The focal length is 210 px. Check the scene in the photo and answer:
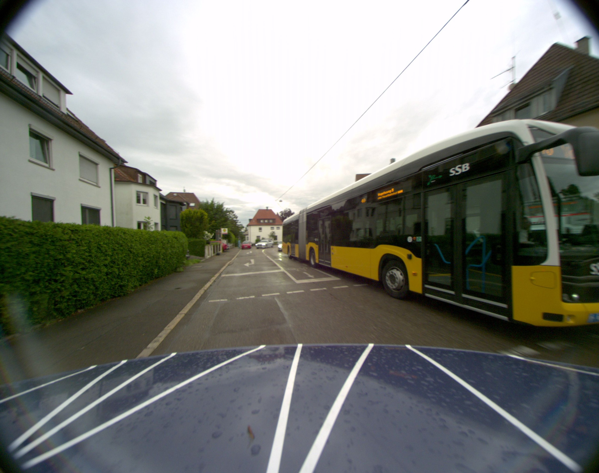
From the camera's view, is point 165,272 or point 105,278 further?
point 165,272

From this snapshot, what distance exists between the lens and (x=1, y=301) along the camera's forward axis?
3162mm

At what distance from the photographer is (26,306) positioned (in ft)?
11.7

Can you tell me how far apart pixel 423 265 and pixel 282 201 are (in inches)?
1043

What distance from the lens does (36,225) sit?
355 inches

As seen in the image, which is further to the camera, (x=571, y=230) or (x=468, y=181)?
(x=571, y=230)

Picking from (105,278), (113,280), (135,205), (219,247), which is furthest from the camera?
(219,247)

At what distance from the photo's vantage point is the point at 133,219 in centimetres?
2054

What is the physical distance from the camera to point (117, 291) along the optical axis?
19.5 feet

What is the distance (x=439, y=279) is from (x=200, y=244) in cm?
1956

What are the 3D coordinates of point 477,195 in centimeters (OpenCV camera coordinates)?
(266, -66, 316)

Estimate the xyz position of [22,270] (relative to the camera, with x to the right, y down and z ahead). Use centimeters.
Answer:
(-452, 52, 342)

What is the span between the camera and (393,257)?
4.83m

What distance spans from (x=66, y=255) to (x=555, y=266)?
8433 mm

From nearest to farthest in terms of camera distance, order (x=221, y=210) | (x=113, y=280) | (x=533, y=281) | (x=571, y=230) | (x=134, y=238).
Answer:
(x=533, y=281), (x=571, y=230), (x=113, y=280), (x=134, y=238), (x=221, y=210)

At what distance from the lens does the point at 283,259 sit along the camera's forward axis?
17.2 meters

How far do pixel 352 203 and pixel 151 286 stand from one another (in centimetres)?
790

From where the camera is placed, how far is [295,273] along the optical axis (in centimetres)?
993

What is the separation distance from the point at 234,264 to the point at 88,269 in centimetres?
1040

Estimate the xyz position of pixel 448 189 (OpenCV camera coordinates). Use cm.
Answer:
(256, -85, 364)

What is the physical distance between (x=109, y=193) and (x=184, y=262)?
773 cm

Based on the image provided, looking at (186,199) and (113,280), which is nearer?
(113,280)

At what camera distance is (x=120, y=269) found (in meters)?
5.84
